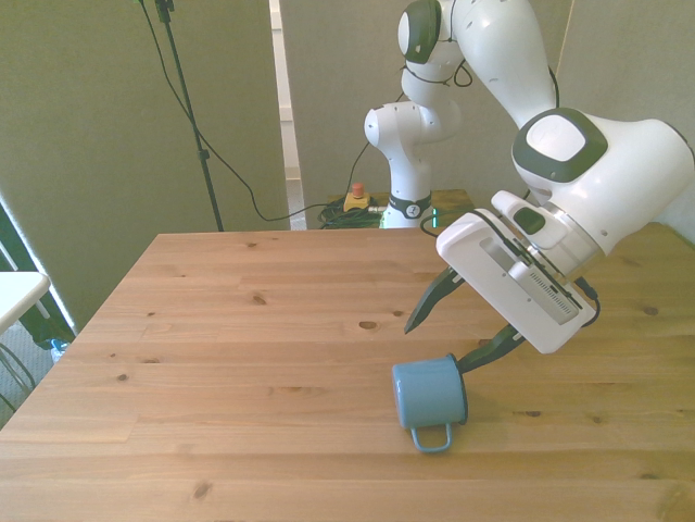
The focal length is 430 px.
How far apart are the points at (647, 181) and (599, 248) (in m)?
0.077
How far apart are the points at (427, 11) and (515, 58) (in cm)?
20.1
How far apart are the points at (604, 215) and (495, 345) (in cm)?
18.9
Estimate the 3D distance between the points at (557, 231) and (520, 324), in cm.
12.1
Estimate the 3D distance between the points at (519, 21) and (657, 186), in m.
0.309
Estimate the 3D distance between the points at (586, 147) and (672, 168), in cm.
7.9
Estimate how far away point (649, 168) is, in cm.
42.1
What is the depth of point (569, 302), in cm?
49.0
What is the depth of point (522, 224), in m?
0.452
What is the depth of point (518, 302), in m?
0.494
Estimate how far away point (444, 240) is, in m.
0.479
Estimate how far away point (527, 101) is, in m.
0.634
